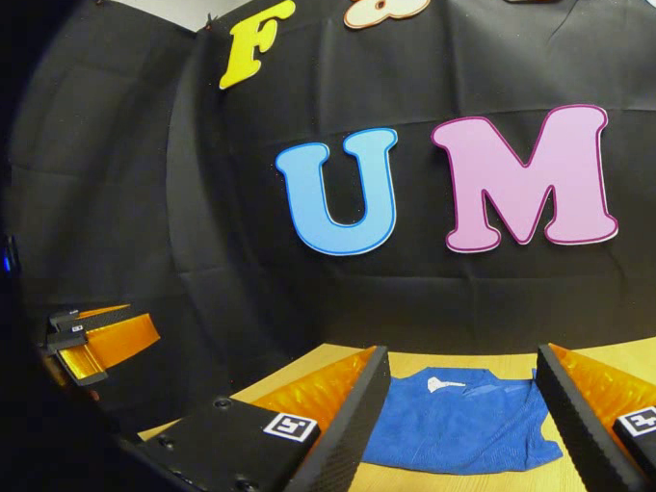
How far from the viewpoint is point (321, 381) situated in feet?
0.401

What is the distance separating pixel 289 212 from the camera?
2.718ft

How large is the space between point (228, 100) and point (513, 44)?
2.786 ft

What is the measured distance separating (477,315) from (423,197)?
33.0 cm

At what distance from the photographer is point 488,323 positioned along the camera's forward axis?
62.3 cm

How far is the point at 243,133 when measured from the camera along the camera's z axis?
2.840ft

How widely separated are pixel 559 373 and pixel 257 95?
0.964 metres

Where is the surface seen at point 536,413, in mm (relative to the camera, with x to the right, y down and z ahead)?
(307, 344, 367)

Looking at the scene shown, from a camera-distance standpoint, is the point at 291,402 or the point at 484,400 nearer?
the point at 291,402

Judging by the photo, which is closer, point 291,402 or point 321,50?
point 291,402

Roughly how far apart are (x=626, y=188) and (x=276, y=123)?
868mm

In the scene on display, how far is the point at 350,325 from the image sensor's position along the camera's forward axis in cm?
84.3

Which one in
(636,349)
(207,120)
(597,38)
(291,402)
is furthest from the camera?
(207,120)

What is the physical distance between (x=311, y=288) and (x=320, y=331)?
0.166m

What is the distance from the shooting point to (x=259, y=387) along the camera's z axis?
718 mm

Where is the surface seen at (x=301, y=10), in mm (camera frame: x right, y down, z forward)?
(-173, -772, 683)

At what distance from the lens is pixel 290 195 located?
804mm

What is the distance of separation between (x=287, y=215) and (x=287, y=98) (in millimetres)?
356

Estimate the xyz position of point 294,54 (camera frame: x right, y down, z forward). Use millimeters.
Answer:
(-152, -588, 723)

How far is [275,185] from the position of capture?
0.835 m

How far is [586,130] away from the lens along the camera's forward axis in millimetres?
394

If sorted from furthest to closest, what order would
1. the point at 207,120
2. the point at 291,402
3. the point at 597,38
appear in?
the point at 207,120, the point at 597,38, the point at 291,402

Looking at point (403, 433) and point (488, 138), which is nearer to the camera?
point (403, 433)
